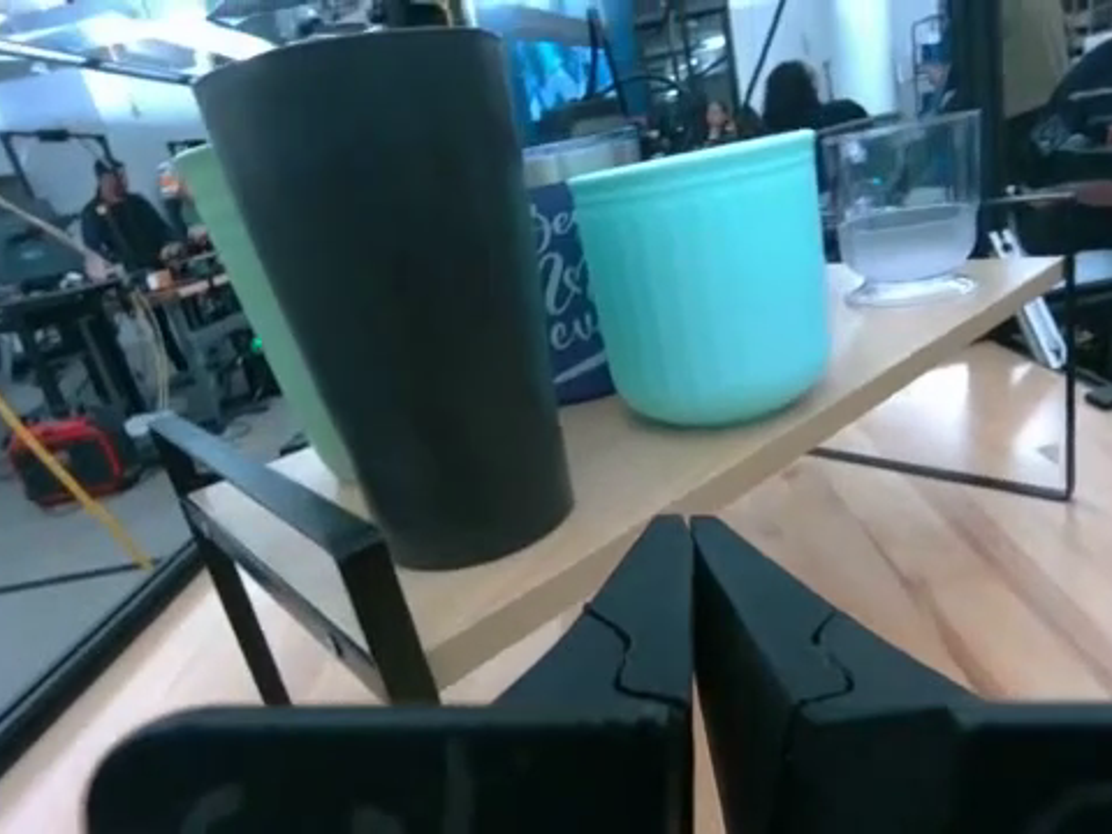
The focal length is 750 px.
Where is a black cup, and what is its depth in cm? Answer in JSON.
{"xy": [360, 123], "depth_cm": 16.0}
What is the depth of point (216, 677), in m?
0.446
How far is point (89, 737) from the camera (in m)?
0.411
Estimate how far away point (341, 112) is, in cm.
15.9
